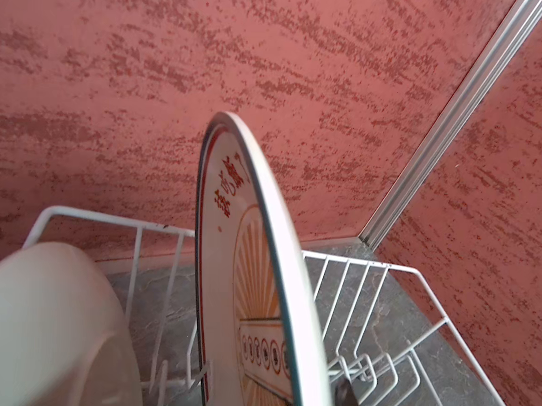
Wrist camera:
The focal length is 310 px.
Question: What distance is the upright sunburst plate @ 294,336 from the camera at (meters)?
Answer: 0.061 m, roughly.

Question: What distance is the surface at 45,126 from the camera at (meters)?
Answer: 0.252 m, roughly.

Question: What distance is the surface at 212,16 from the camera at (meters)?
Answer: 0.253 m, roughly.

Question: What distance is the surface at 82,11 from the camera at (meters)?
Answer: 0.220 m, roughly.

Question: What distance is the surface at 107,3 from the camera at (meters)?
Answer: 0.222 m, roughly.

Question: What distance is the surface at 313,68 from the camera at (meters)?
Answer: 0.322 m, roughly.

